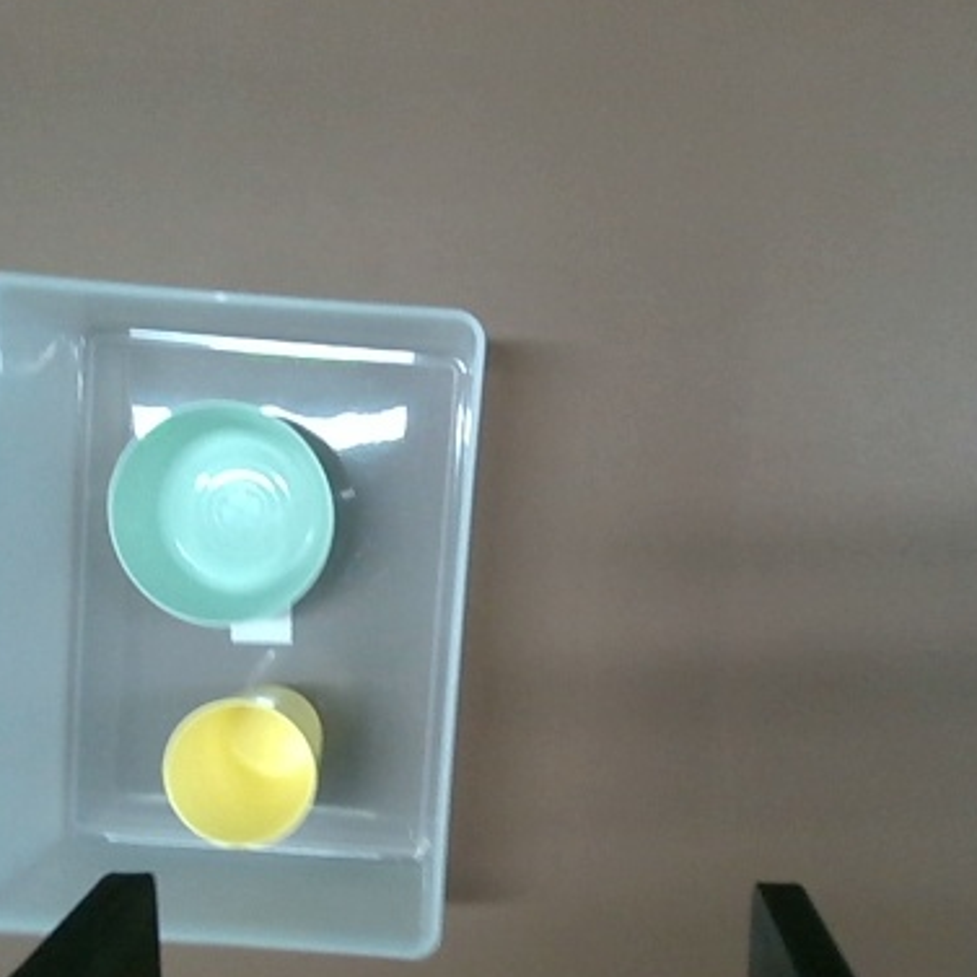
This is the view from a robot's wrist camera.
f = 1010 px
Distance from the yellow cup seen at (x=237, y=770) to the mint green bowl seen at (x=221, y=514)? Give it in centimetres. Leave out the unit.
14.6
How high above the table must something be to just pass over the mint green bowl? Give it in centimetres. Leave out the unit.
1.6
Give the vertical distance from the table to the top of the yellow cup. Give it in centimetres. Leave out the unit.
7.7
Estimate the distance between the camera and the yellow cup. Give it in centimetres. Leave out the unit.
54.4
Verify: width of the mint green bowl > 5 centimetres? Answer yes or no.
Yes.
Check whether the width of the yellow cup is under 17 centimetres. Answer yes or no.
Yes.
